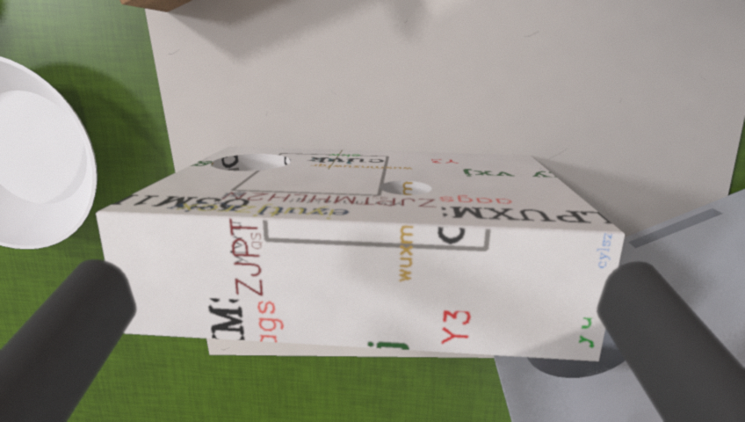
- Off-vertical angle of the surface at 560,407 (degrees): 0
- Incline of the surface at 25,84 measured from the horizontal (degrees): 46
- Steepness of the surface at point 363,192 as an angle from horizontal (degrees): 90
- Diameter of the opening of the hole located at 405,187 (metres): 0.02
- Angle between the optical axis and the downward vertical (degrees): 19
